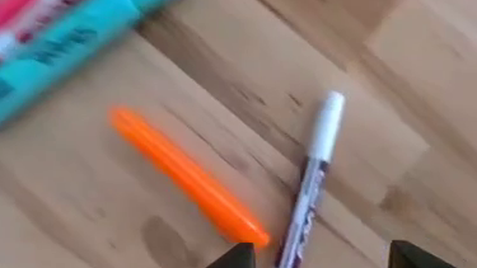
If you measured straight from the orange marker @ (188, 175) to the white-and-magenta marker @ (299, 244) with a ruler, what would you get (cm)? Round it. about 6 centimeters
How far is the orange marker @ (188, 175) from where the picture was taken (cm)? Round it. about 18 centimeters
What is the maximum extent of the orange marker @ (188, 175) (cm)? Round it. about 9 centimeters
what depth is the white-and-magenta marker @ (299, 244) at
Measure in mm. about 175 millimeters
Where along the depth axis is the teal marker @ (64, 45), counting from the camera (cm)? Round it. about 17 centimeters
